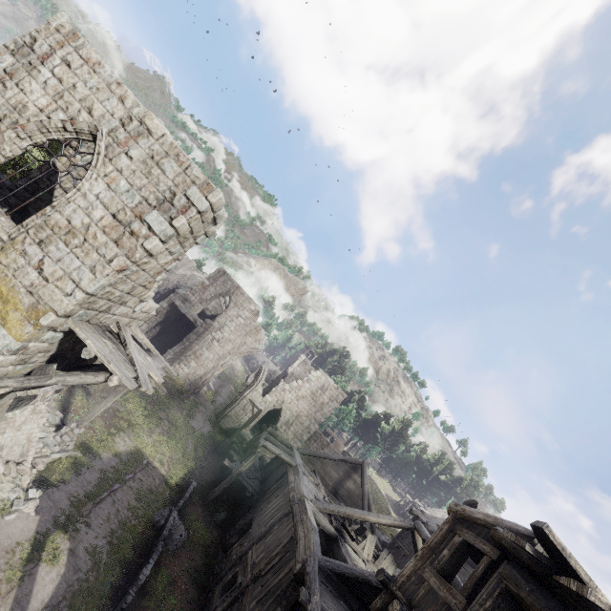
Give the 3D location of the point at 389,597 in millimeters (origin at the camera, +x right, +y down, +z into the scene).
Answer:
(2100, 7250, 7594)

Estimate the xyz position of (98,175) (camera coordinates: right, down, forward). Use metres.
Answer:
(-5.10, -3.22, 7.54)

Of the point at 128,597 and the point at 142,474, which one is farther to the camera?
the point at 142,474

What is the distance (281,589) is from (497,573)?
7.07m

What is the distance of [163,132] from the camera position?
800 cm

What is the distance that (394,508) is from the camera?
5750 cm

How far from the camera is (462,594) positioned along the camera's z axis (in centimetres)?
651

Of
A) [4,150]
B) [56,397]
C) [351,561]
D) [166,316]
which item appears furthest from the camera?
[166,316]

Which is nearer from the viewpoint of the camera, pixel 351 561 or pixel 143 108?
pixel 143 108

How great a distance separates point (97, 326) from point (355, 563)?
15.1 m

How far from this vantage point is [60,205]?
7.22m

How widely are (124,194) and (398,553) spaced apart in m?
32.2

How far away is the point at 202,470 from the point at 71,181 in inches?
745

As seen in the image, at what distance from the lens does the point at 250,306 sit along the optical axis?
104 feet

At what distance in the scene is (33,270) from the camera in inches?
276

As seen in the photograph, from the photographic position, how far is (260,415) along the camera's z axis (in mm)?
30578

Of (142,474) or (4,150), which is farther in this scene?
(142,474)

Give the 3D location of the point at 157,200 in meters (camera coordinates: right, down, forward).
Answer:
(-3.78, -2.68, 7.77)

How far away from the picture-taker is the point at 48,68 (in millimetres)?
7574

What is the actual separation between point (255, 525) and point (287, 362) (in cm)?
5897

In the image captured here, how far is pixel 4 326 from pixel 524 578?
11803 mm

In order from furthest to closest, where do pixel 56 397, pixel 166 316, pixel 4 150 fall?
pixel 166 316
pixel 56 397
pixel 4 150

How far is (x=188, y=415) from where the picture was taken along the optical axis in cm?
2528
